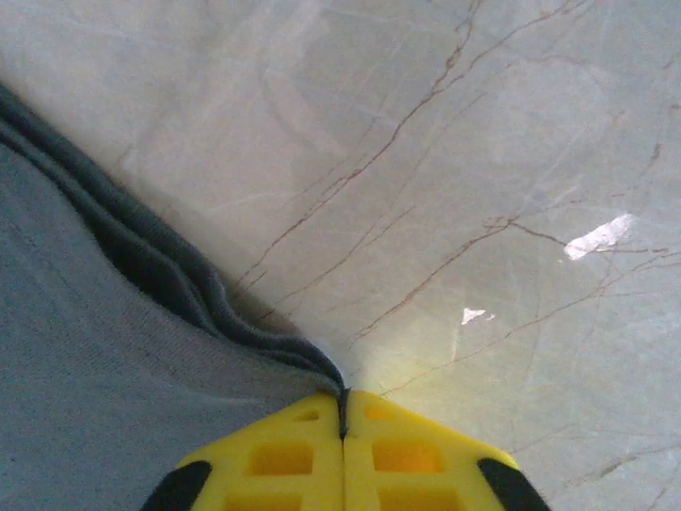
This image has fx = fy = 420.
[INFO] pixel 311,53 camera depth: 6.8 centimeters
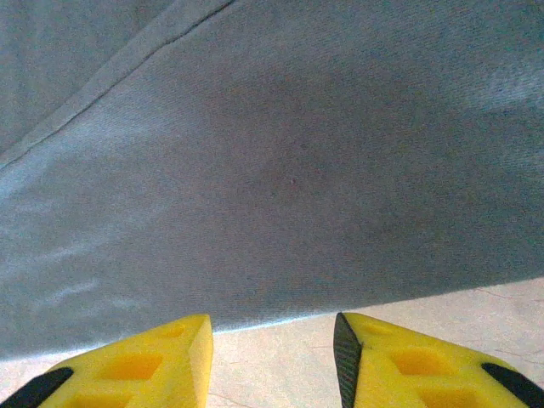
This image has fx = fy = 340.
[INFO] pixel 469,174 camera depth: 9.4 centimeters
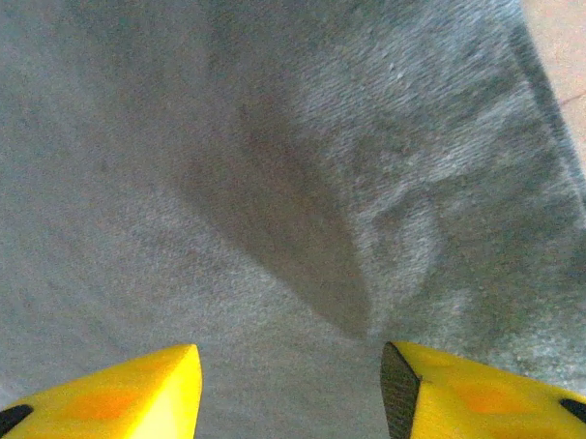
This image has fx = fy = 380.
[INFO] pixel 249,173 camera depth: 8.8 centimeters
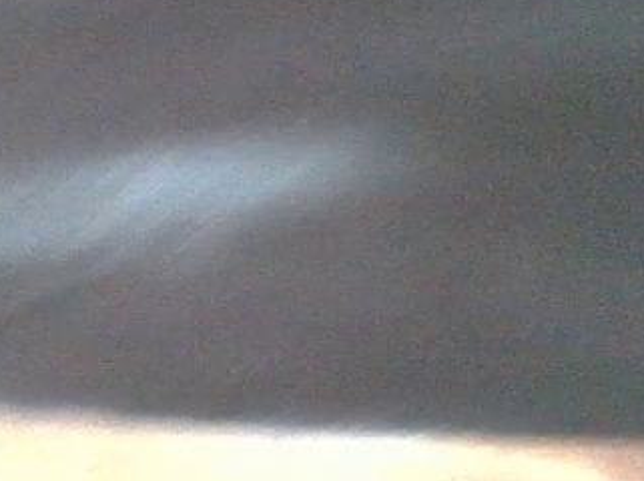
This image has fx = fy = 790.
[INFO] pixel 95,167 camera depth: 15.1 centimeters
